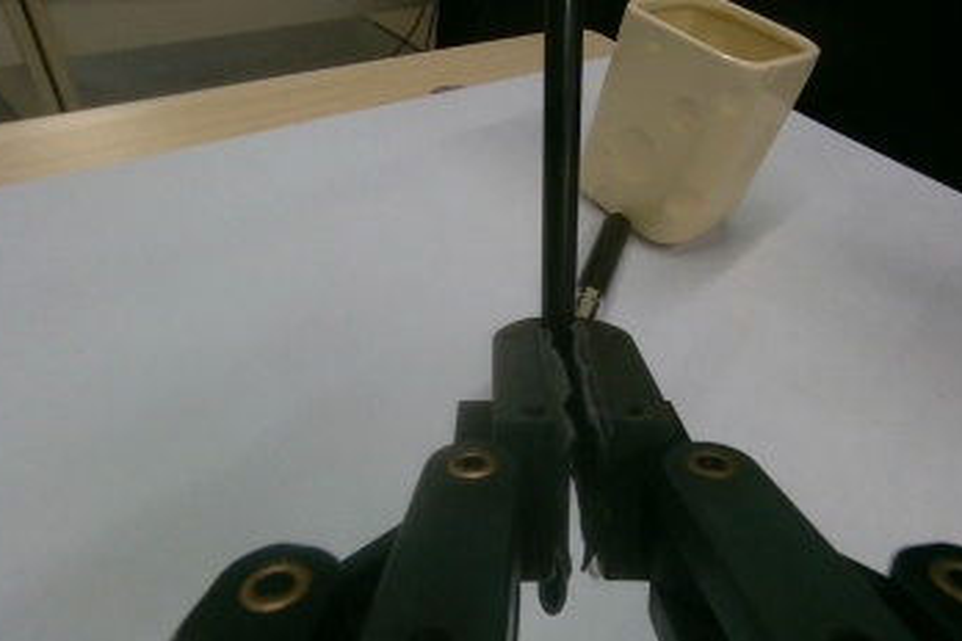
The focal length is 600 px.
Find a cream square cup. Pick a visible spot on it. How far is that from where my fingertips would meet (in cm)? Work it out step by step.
Where the fingertips would meet: pixel (552, 372), depth ~ 11.4 cm
Cream square cup: pixel (709, 70), depth ~ 27.1 cm
Ahead = object depth - fingertip depth = 27.1 - 11.4 = 15.7 cm
Right of the fingertips ~ 8.5 cm
Down from the fingertips ~ -12.7 cm
Straight-line distance = sqrt(ahead**2 + right**2 + down**2) = sqrt(15.7**2 + 8.5**2 + (-12.7)**2) = 21.9 cm
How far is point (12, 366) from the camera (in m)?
0.217
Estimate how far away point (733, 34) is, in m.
0.328
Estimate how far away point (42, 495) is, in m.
0.188
